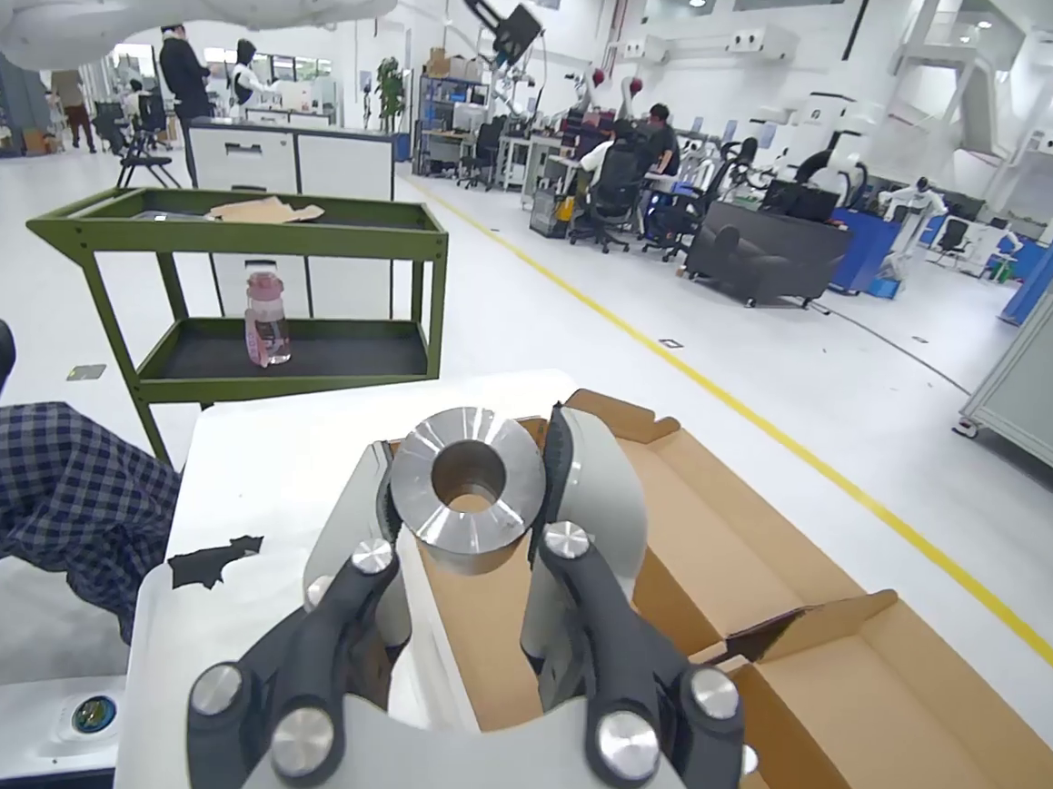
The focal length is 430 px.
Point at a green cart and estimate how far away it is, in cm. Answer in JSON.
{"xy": [198, 360], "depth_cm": 102.3}
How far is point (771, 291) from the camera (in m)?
2.80
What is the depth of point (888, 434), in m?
1.76
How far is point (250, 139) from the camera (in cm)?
142.9
